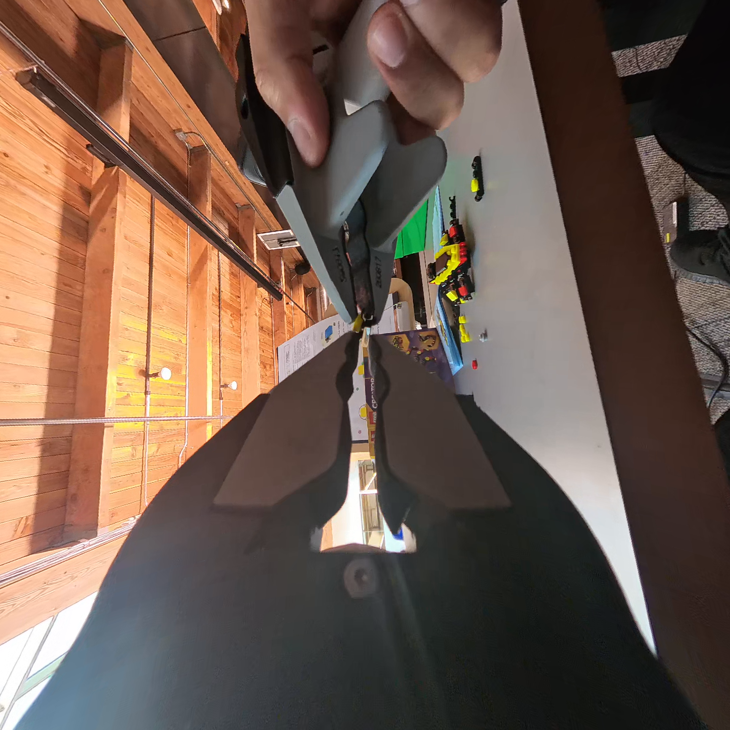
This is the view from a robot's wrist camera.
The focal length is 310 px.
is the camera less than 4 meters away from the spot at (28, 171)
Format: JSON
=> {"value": true}
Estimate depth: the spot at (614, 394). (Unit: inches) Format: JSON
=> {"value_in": 4.3}
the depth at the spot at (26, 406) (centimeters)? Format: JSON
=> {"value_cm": 217.0}
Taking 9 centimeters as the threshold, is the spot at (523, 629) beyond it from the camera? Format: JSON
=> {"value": false}
